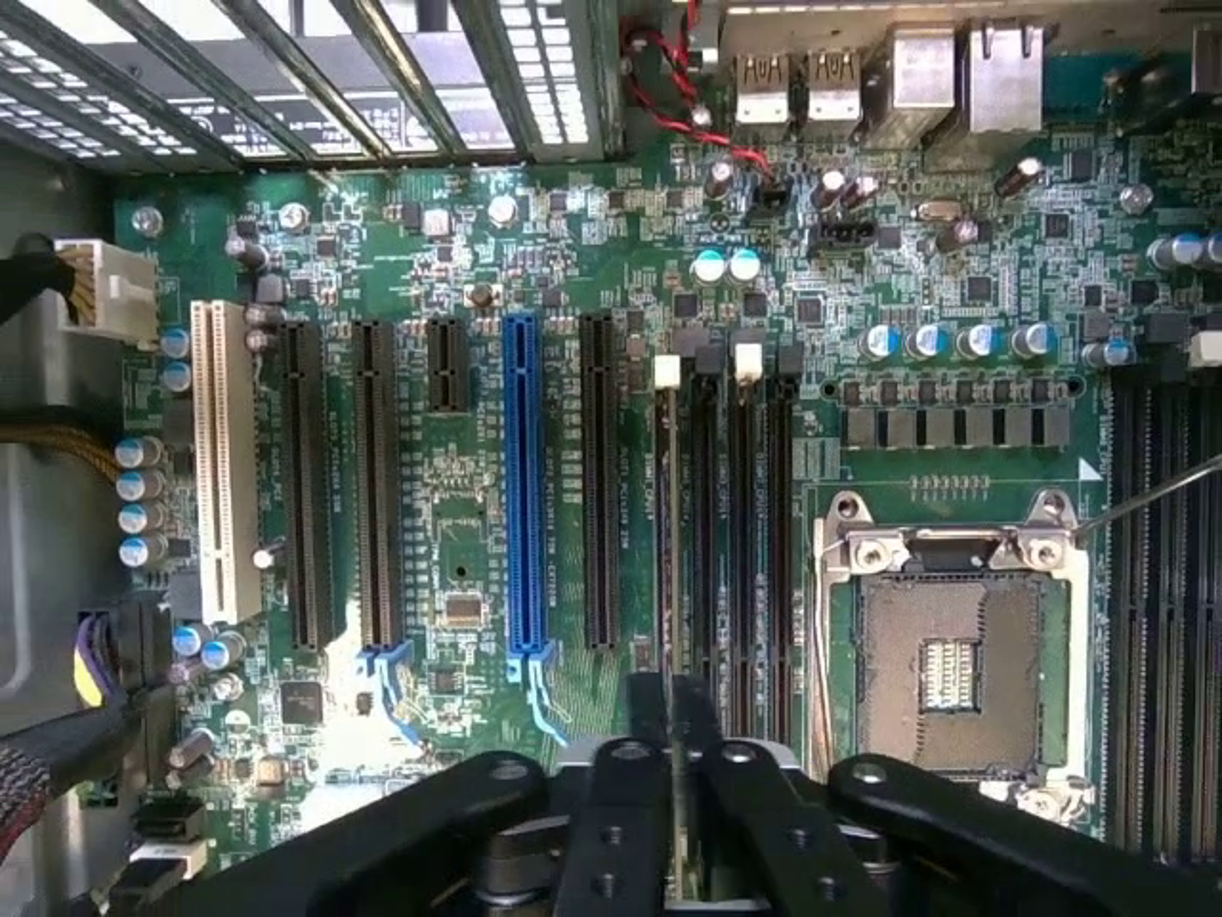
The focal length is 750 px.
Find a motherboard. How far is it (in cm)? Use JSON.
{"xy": [520, 438], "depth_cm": 20.3}
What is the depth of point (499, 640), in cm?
21.2
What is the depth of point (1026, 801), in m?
0.206
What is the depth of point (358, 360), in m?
0.203
